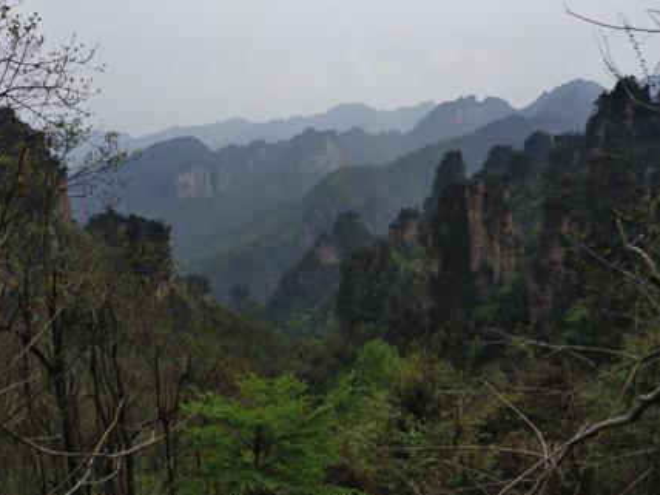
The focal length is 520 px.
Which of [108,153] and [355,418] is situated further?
[355,418]

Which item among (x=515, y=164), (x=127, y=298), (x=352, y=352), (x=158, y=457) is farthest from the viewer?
(x=515, y=164)

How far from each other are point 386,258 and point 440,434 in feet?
136

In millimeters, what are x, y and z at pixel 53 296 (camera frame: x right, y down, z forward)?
(-3269, 585, 6224)

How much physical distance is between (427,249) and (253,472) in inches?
1403

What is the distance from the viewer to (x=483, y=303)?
1491 inches

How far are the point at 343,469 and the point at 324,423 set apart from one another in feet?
16.1

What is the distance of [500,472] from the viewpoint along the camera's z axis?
27.4 ft

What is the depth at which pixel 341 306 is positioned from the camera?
165 ft

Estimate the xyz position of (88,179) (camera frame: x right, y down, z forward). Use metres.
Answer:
(-3.17, -0.89, 6.92)

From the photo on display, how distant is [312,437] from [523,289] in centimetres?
2673

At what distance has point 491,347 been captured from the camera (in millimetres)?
29146

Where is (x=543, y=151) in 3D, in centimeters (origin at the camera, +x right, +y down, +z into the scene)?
(3069, -1371, 7367)

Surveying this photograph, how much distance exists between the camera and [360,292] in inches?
1985

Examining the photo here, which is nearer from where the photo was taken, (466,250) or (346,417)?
(346,417)

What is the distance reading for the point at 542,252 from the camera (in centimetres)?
3220

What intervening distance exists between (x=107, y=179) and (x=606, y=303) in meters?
22.3

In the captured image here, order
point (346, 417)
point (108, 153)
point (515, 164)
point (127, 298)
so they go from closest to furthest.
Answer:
point (108, 153)
point (127, 298)
point (346, 417)
point (515, 164)

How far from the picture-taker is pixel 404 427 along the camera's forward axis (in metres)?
13.0

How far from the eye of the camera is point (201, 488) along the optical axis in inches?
325

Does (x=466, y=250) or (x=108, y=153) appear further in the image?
(x=466, y=250)

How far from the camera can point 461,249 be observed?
3978 centimetres

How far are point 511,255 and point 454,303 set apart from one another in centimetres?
571
